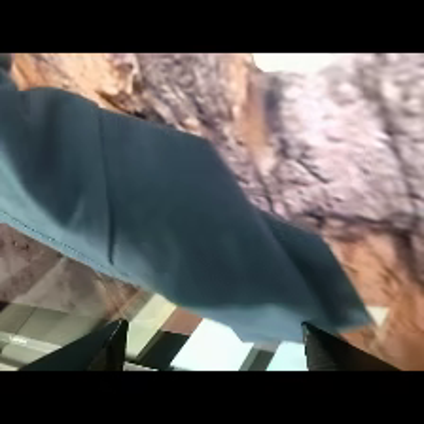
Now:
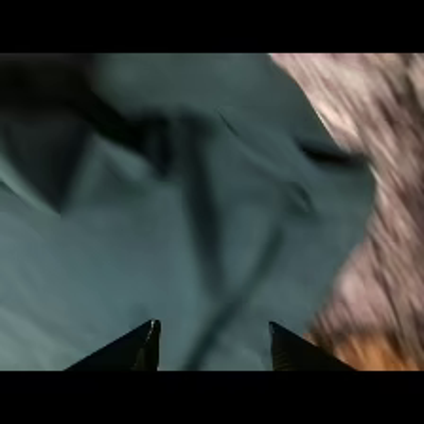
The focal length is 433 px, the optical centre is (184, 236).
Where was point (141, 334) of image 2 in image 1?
on the gripper
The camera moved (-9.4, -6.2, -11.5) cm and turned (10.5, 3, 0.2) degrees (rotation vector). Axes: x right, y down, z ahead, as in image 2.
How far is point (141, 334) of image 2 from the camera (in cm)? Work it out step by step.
In image 1: it moves with the camera, so can't triangulate
Estimated depth ≈ 17.6 cm
